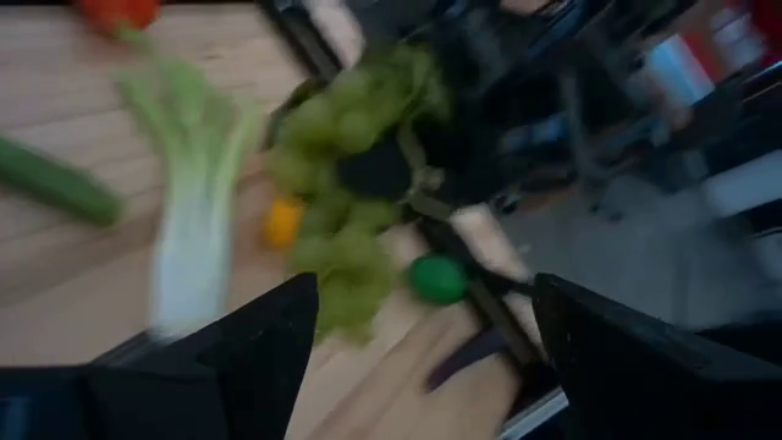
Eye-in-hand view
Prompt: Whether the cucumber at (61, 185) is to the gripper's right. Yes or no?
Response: No

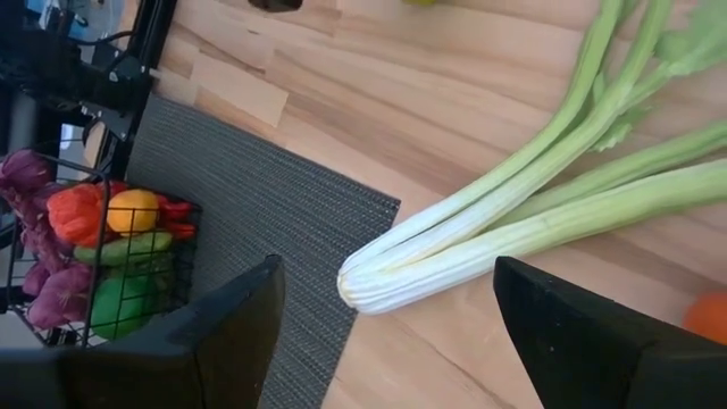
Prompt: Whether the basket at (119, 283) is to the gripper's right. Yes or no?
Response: No

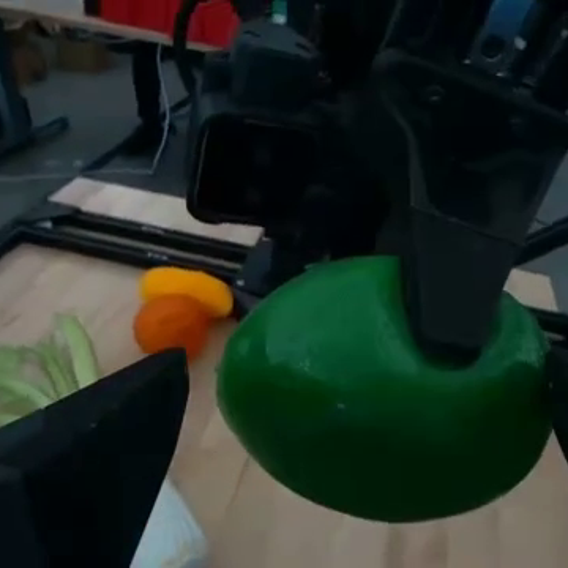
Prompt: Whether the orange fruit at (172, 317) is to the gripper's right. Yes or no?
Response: No

